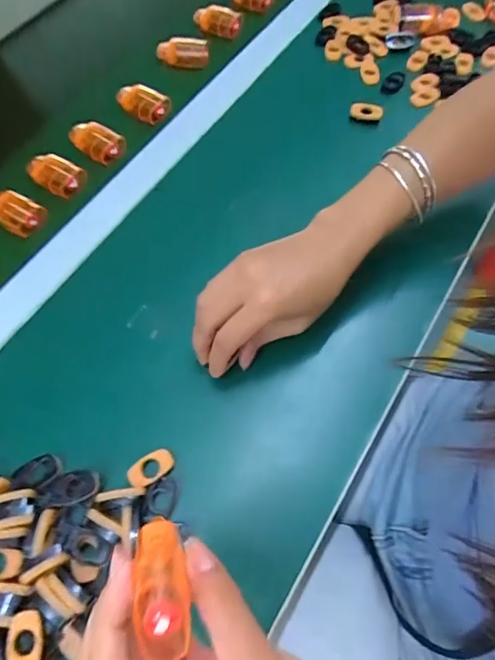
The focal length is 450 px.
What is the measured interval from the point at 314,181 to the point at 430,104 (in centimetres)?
16.3

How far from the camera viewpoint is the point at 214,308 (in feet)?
1.030

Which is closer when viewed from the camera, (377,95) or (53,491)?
(53,491)

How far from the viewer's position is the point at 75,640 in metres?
0.269

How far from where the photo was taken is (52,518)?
0.306m

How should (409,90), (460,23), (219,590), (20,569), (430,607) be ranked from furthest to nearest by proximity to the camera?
(460,23)
(409,90)
(430,607)
(20,569)
(219,590)

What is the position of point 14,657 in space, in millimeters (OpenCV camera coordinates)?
(-139, 195, 266)

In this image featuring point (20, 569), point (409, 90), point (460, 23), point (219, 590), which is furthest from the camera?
point (460, 23)

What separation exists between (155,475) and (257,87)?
41.0cm

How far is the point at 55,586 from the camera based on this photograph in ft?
0.930

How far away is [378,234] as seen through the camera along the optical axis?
0.330 metres

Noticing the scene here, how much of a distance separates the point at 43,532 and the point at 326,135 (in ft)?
1.618

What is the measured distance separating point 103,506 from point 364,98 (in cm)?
47.8

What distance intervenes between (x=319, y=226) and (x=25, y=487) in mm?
281

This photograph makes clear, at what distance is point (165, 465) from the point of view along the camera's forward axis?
32.2cm

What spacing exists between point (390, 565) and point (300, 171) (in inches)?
18.50

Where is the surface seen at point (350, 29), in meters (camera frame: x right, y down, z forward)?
(0.129, -0.376, 0.557)

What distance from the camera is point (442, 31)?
54.7 centimetres

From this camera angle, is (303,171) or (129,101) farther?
(303,171)

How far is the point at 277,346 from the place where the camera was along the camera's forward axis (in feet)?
1.183

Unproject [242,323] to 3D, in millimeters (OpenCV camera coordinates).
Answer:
(-3, -4, 303)

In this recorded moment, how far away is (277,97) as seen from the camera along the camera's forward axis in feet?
1.668

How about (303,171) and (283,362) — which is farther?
(303,171)
